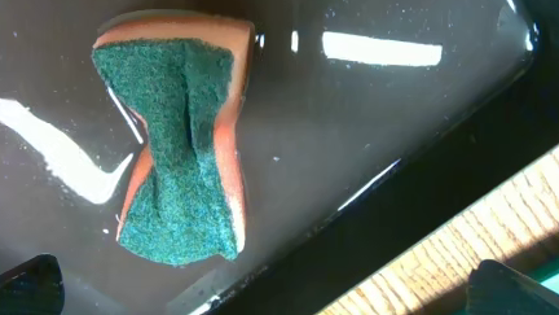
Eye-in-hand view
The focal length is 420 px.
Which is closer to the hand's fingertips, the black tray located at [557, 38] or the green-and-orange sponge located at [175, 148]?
the green-and-orange sponge
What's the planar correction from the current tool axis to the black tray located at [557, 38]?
right by 10.8 cm, up by 3.5 cm
